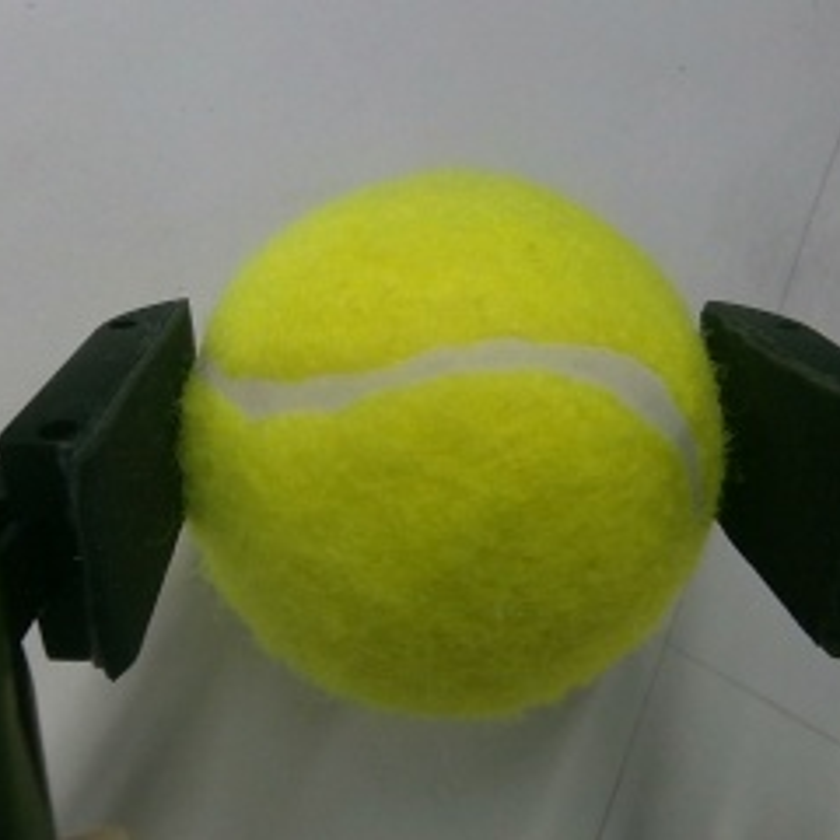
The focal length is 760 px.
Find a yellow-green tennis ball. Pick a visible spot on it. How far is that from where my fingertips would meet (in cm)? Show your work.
Where the fingertips would meet: pixel (428, 387), depth ≈ 10.8 cm
Yellow-green tennis ball: pixel (453, 463), depth ≈ 7.8 cm
Forward = object depth − fingertip depth = 7.8 − 10.8 = -3.0 cm
Right of the fingertips ≈ 0.1 cm
Down from the fingertips ≈ 0.9 cm
Straight-line distance = √(forward² + right² + down²) = √((-3.0)² + 0.1² + 0.9²) = 3.1 cm
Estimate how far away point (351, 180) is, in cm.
16.0
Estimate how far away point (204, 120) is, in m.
0.158
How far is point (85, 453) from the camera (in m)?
0.074
